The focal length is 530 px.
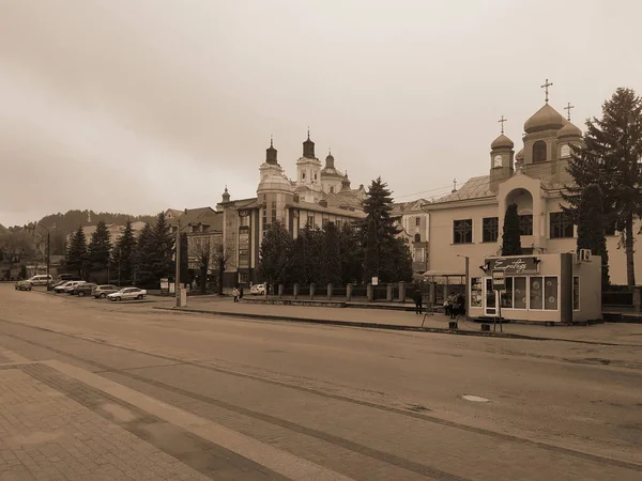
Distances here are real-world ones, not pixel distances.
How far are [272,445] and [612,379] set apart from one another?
28.3ft

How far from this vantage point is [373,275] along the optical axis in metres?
49.0

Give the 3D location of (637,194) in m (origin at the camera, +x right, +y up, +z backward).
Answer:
(22.41, 3.30, -37.53)

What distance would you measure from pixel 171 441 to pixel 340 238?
5434 cm

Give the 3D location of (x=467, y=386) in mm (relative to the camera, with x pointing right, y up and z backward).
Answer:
(2802, -2802, -10156)

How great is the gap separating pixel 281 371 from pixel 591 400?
608 centimetres

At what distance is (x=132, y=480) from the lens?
4984 millimetres

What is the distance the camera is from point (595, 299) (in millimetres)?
26234

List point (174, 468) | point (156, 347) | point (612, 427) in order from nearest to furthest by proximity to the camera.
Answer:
1. point (174, 468)
2. point (612, 427)
3. point (156, 347)

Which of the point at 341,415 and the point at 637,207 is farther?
the point at 637,207

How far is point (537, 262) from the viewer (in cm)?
2505

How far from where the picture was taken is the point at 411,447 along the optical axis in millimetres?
6164

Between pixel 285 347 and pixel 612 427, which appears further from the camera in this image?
pixel 285 347

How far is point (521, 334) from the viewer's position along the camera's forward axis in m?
21.3

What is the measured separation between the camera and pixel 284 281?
54031mm

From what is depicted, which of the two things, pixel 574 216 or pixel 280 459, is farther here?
pixel 574 216

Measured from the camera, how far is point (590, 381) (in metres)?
11.2

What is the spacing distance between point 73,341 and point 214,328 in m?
6.87

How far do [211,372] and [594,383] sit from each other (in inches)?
314

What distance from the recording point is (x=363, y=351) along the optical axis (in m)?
15.5

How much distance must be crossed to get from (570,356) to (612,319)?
13.7 m

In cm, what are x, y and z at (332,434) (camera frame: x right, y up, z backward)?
(14, -244, -666)

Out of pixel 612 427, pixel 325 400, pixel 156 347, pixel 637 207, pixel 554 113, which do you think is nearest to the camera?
pixel 612 427
